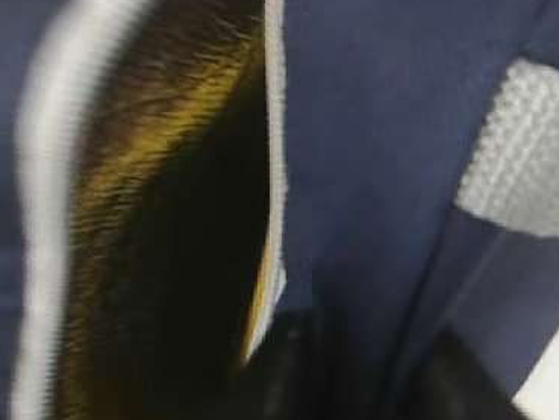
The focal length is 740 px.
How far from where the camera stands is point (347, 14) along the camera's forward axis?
0.10 meters

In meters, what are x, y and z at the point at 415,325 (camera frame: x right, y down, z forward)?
(0.018, 0.015, 0.095)

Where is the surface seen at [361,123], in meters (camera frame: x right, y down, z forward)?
(0.011, -0.012, 0.101)

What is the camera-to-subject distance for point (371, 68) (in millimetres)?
99

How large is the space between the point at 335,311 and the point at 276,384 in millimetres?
17

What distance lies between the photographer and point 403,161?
9.5 cm

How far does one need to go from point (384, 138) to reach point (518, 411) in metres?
0.04

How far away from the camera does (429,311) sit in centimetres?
9.5

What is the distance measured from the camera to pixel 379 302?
0.321 feet

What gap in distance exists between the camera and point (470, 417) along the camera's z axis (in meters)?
0.08

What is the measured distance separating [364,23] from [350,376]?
4.8cm

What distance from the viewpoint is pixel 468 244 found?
0.302ft

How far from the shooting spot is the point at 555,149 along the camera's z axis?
85 mm

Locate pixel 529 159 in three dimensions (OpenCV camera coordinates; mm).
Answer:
(30, -6, 86)

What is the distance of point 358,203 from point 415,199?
11mm

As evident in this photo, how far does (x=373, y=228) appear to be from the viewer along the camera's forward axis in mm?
99
